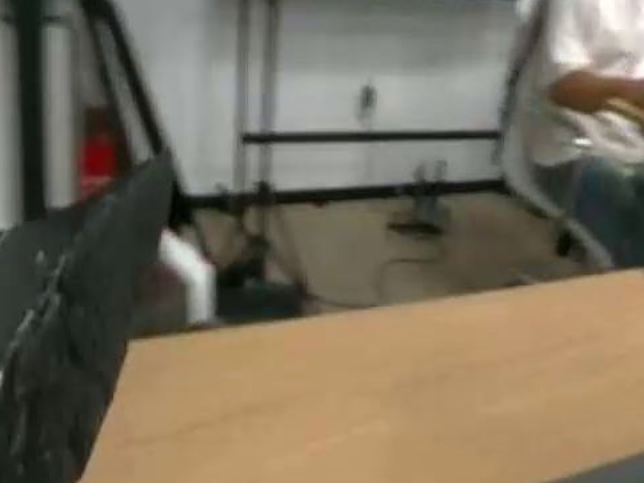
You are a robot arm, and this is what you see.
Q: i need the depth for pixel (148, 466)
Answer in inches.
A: 20.8
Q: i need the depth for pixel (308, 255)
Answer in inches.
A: 109.1
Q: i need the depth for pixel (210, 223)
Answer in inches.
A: 113.7
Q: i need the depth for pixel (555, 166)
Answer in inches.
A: 82.4
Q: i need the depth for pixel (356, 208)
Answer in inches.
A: 126.1
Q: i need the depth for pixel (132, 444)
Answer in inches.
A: 21.5
